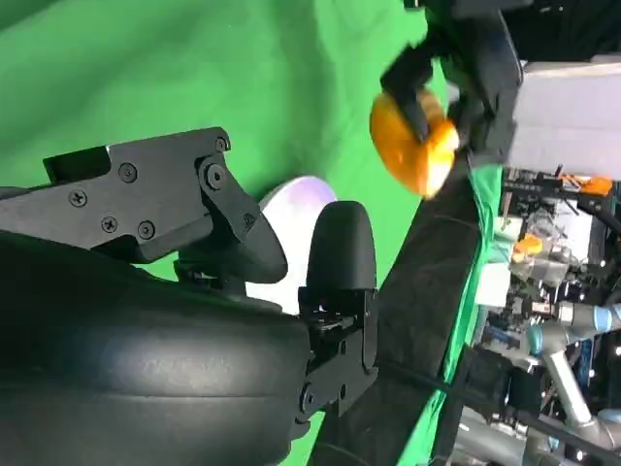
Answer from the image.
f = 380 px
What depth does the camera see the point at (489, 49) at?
Looks like 22.8 centimetres.

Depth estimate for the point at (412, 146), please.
Depth: 26.0 centimetres.

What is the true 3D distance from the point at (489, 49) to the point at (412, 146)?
7.2 centimetres or so.

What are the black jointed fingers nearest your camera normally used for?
Grasping and holding objects

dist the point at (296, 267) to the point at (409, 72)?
Straight line: 19.2 centimetres.

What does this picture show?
Your black gripper is over a pale, round-edged object on a green cloth, while another black gripper holds a blurry orange item in a cluttered workspace.

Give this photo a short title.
Two grippers at work

